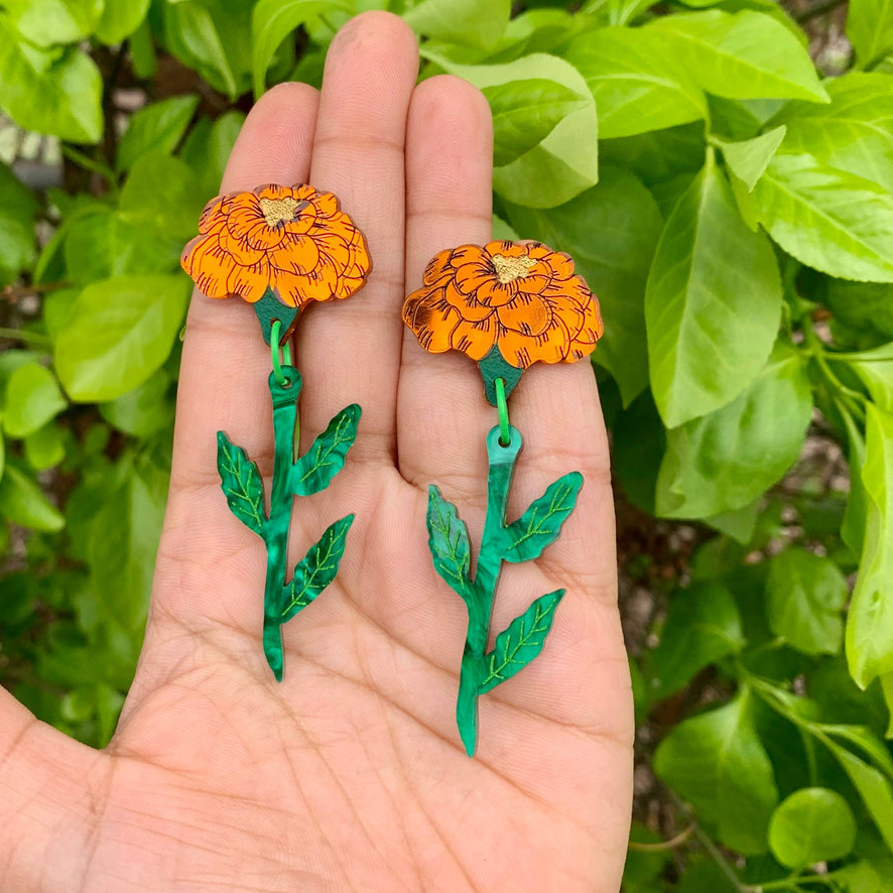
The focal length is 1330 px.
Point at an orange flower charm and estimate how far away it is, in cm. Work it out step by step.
Position in the image: (504, 305)
Endpoints: (408, 296), (600, 313)
Apparent size = √((600 − 408)² + (313 − 296)²) = 193 px
Actual size ≈ 3.2 cm
Depth = focal length × actual size ÷ apparent size = 1330 × 3.2 ÷ 193 = 22.1 cm
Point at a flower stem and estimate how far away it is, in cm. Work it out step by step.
Position in the image: (484, 581)
Endpoints: (467, 752), (513, 427)
Apparent size = √((513 − 467)² + (752 − 427)²) = 328 px
Actual size ≈ 5.3 cm
Depth = focal length × actual size ÷ apparent size = 1330 × 5.3 ÷ 328 = 21.5 cm
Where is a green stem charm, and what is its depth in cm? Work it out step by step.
Position in the image: (281, 501)
Endpoints: (278, 321), (278, 681)
Apparent size = 681 − 321 = 360 px
Actual size ≈ 6.0 cm
Depth = focal length × actual size ÷ apparent size = 1330 × 6.0 ÷ 360 = 22.2 cm
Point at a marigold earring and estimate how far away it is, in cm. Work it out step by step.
Position in the image: (503, 344)
Endpoints: (468, 754), (507, 240)
Apparent size = √((507 − 468)² + (754 − 240)²) = 515 px
Actual size ≈ 8.4 cm
Depth = focal length × actual size ÷ apparent size = 1330 × 8.4 ÷ 515 = 21.7 cm
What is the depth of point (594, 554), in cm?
21.7
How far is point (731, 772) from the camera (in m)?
0.237
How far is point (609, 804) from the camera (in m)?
0.211
